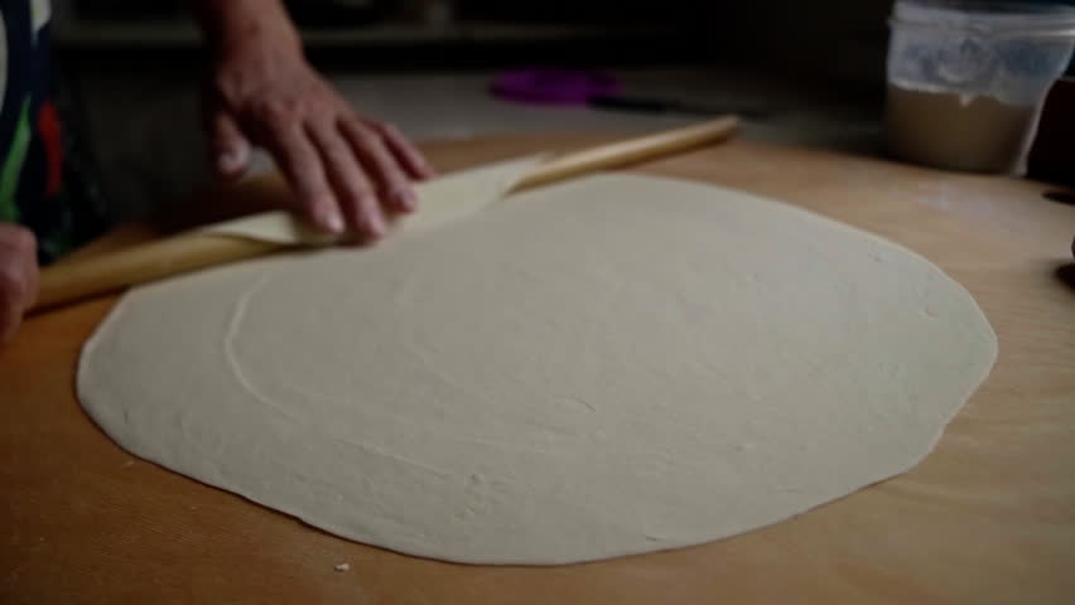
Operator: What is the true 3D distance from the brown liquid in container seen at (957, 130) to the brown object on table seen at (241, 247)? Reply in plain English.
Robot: The Euclidean distance from the brown liquid in container seen at (957, 130) to the brown object on table seen at (241, 247) measures 0.66 m.
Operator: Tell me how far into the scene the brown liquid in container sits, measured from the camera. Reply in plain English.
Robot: The brown liquid in container lies at roughly 1.23 m from the camera.
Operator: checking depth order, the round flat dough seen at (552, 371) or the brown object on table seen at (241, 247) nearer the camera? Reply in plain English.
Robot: Comparing the round flat dough seen at (552, 371) and the brown object on table seen at (241, 247), the smaller distance from the camera belongs to the round flat dough.
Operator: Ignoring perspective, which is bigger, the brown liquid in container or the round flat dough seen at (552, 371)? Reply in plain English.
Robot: Regardless of how they appear in the image, the bigger of the brown liquid in container and the round flat dough seen at (552, 371) is the round flat dough.
